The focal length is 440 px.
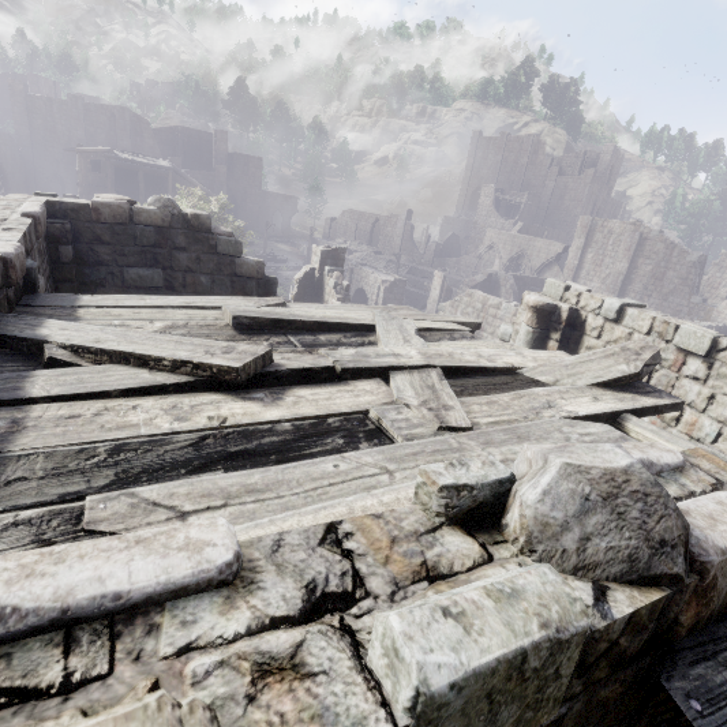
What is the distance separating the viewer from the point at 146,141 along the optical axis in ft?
167

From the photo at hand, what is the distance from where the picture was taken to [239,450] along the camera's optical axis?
2.84 meters

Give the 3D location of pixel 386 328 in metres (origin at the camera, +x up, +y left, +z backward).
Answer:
(0.47, -0.32, -5.92)

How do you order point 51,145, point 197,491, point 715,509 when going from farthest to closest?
1. point 51,145
2. point 197,491
3. point 715,509

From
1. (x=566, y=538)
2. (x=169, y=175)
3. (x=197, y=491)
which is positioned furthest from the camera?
(x=169, y=175)

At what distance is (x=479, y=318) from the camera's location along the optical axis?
24.5 meters

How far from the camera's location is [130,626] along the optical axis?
95 cm

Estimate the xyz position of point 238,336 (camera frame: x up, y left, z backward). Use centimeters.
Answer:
(31, 147, -523)

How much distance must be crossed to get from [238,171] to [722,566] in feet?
242

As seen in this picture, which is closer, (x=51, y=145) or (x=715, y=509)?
(x=715, y=509)

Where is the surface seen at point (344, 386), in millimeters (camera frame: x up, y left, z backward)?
(-215, 169, -3972)

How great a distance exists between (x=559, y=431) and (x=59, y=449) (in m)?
3.51

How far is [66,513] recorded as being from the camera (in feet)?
7.04

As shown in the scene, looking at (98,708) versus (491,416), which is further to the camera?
(491,416)

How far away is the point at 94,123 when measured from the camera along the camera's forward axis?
49.1m

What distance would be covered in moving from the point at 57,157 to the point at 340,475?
61.5 m

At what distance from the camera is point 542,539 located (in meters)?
1.32

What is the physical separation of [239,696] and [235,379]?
111 inches

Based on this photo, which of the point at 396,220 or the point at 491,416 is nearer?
the point at 491,416

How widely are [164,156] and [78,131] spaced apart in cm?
1215

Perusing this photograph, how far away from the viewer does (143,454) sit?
2687 millimetres

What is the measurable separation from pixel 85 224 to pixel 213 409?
745 centimetres

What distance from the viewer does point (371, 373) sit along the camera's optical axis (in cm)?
428
